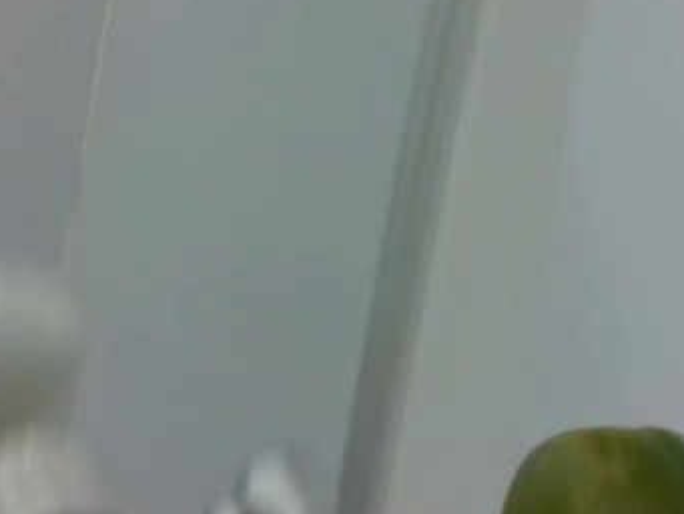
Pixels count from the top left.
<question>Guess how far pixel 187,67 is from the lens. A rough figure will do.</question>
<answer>96 cm</answer>
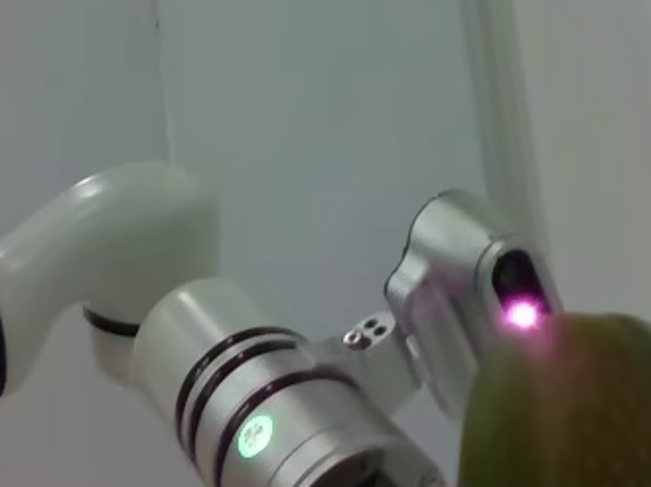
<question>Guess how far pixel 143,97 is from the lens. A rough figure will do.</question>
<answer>143 cm</answer>
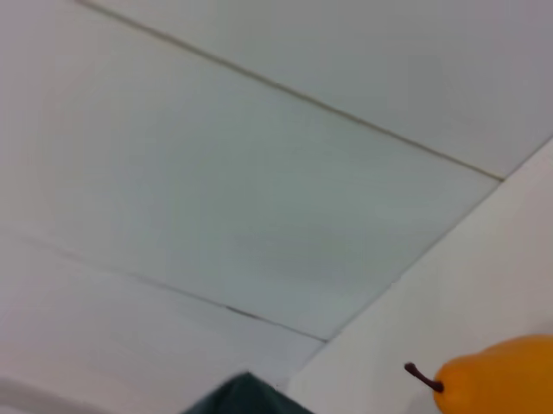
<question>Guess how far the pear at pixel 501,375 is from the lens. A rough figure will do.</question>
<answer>26 cm</answer>
